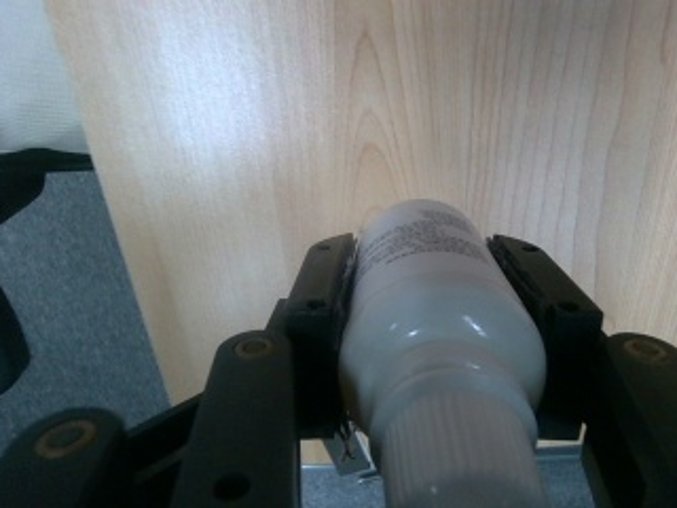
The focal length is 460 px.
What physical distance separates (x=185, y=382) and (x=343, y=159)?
0.16 metres

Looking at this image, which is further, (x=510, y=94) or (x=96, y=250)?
(x=96, y=250)

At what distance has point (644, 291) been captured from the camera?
23.5 centimetres

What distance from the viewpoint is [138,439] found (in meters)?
0.07

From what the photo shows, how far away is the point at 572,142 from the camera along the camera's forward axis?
20.4cm

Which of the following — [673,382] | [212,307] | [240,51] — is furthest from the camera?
[212,307]

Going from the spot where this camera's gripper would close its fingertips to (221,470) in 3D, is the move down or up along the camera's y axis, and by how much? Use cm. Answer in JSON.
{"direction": "down", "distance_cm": 1.7}

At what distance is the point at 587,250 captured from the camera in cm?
22.6

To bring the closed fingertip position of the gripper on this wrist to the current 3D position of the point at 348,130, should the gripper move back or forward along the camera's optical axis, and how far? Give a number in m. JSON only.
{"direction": "forward", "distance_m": 0.094}

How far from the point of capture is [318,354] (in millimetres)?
77

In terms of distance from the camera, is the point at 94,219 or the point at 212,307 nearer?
the point at 212,307

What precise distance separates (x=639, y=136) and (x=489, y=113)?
7.3cm

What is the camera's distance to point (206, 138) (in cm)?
20.9

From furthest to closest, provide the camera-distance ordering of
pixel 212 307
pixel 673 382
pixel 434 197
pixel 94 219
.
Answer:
pixel 94 219
pixel 212 307
pixel 434 197
pixel 673 382

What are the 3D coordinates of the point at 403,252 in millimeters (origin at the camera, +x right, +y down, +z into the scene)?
(12, 0, 81)

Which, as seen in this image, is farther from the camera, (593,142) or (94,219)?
(94,219)

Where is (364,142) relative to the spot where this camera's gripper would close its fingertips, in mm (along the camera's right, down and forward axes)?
(-6, -57, 96)

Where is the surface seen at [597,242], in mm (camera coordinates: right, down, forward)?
(132, -6, 224)

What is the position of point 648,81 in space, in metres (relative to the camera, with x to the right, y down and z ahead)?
(0.137, -0.076, 0.191)

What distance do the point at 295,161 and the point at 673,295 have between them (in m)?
0.21

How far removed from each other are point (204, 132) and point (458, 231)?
0.15 metres

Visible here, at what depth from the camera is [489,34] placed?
0.19 m

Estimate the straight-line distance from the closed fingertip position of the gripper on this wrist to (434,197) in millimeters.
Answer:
114

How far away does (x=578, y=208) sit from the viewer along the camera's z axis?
0.22 m

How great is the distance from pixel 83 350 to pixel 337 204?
1003 millimetres

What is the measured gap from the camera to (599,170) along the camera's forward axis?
0.684 ft

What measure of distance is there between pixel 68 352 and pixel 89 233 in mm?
301
